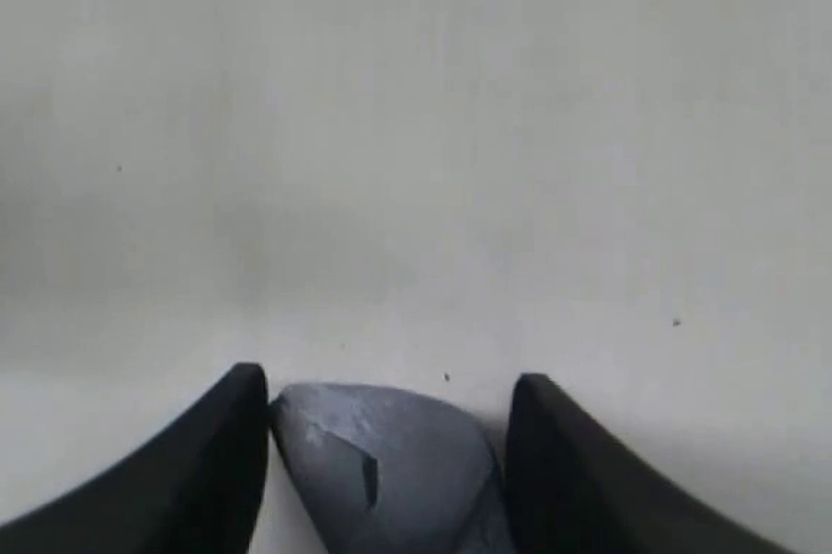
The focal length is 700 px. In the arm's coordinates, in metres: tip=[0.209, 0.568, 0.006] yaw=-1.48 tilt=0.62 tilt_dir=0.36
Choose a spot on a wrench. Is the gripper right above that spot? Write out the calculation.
Wrench: pixel (388, 475)
Where the gripper would land: (381, 442)
Error right in the image ≈ 0.003 m
Error up in the image ≈ -0.004 m
Image right, in the arm's axes = (cos(yaw), sin(yaw)) = (cos(-1.48), sin(-1.48)) = (0.091, -0.996)
Image up, in the arm's axes = (-sin(yaw), cos(yaw)) = (0.996, 0.091)
Move = error right * image right + error up * image up = 0.003 * (0.091, -0.996) + (-0.004) * (0.996, 0.091) = (-0.004, -0.003) m
Target = tip + move = (0.209, 0.568) + (-0.004, -0.003) = (0.205, 0.565) m
Distance to move = sqrt((-0.004)^2 + (-0.003)^2) = 0.005 m
Lined up (within 0.02 m)? 0.005 < 0.02, so yes
